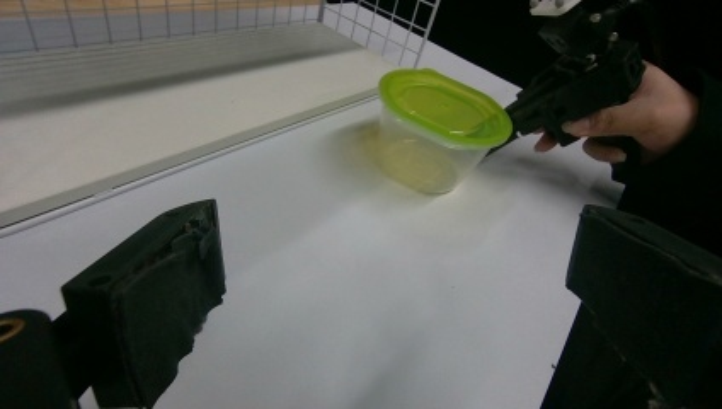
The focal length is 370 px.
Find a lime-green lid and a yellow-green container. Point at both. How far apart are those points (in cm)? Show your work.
Lime-green lid: pixel (429, 99), depth ≈ 31.9 cm
Yellow-green container: pixel (440, 140), depth ≈ 25.8 cm
Offset across the image ≈ 4.6 cm
Depth offset = 31.9 - 25.8 = 6.1 cm
Distance = √(offset across the image² + depth offset²) = √(4.6² + 6.1²) = 7.6 cm
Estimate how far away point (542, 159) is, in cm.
38.9
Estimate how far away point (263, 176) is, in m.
0.259
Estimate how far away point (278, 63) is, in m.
0.363
